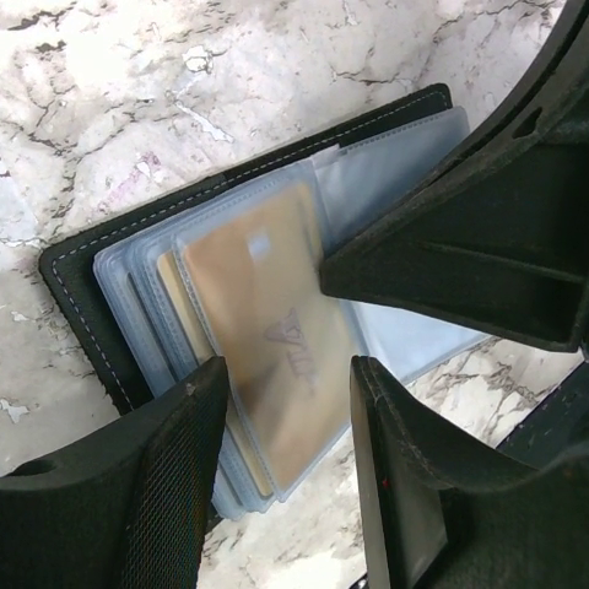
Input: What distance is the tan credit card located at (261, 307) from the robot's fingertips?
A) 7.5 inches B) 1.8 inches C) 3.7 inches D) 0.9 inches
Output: D) 0.9 inches
